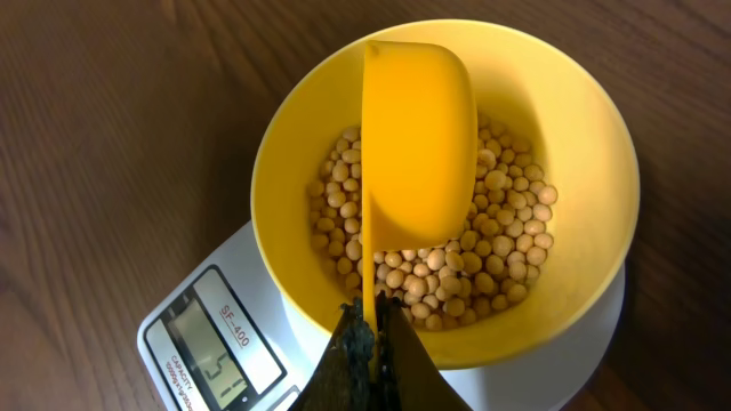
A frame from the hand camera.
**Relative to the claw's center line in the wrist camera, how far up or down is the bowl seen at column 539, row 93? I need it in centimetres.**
up 5.3

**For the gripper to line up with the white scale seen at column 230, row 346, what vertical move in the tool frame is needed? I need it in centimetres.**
down 6.4

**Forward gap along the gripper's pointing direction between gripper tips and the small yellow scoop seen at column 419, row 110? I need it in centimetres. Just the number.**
1.9

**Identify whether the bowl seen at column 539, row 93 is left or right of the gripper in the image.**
right

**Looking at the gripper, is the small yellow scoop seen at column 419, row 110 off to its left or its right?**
right

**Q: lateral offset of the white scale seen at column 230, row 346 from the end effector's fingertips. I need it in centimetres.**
left 6.3

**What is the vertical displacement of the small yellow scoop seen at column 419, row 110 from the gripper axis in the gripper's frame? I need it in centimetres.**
up 5.4

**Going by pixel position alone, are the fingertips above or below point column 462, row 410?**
above

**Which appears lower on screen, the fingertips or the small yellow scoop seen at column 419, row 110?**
the fingertips

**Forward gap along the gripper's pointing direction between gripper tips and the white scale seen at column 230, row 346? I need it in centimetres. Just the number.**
6.0

